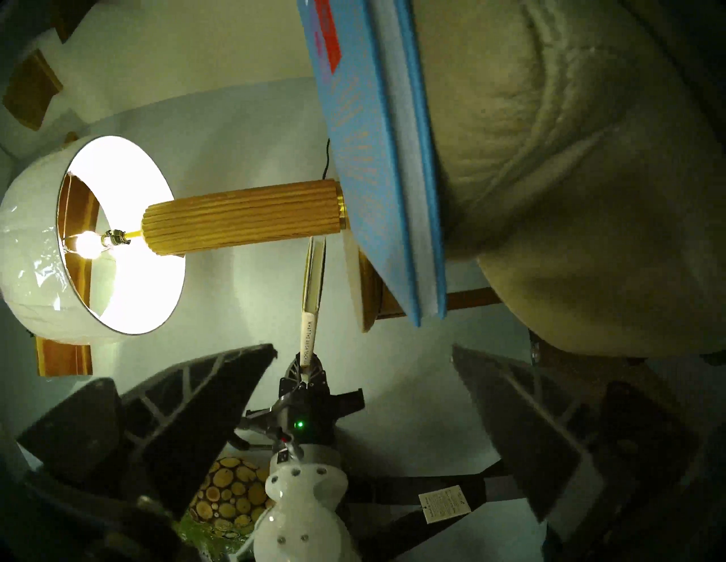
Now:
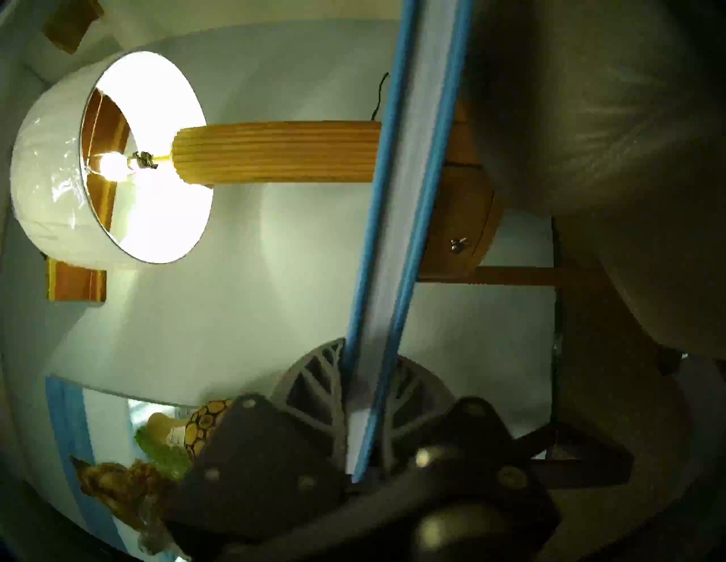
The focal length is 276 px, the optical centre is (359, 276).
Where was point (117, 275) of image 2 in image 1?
[100, 349]
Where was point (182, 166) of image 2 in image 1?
[153, 240]
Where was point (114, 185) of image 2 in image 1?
[89, 261]
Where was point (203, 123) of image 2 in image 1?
[170, 198]
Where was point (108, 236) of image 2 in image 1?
[90, 313]
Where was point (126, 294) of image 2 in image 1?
[111, 365]
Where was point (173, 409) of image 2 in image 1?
hidden
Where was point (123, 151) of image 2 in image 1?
[95, 227]
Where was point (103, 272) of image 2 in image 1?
[87, 347]
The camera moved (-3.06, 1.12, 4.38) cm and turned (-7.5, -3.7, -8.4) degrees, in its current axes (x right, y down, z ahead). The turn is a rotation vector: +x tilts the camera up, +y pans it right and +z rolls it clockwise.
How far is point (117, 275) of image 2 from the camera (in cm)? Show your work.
Match in image 1: (100, 349)
Lens distortion: too large to triangulate
Depth by eye: about 86.0 cm
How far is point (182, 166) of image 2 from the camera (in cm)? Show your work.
Match in image 1: (153, 240)
Lens distortion: too large to triangulate
Depth by eye: about 49.5 cm
